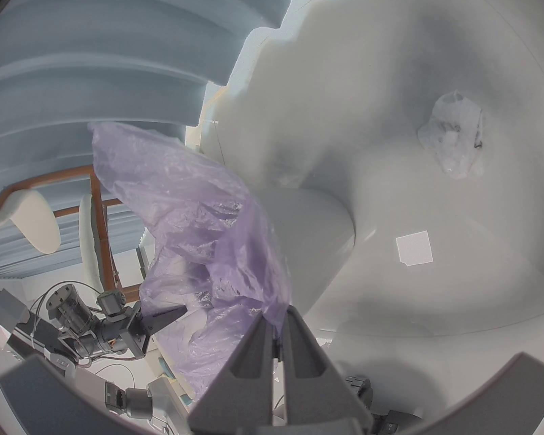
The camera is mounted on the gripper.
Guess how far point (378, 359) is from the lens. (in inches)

11.8 inches.

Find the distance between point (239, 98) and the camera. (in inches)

18.4 inches.

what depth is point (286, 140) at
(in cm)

38.4 centimeters.

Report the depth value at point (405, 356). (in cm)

25.4 centimeters.

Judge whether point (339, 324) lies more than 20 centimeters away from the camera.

Yes.

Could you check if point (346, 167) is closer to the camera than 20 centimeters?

No.

